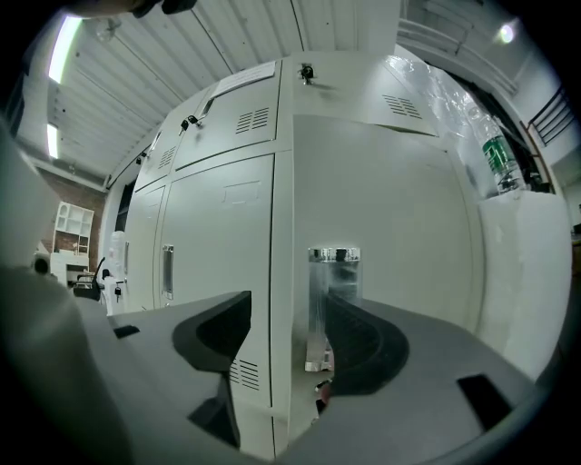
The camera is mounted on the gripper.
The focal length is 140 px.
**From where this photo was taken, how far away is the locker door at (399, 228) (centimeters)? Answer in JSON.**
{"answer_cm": 13.9}

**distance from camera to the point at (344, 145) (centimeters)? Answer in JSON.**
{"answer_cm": 17.3}

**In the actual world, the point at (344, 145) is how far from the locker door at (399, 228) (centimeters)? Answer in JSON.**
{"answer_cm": 13.5}

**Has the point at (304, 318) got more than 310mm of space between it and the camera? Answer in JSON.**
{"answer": false}

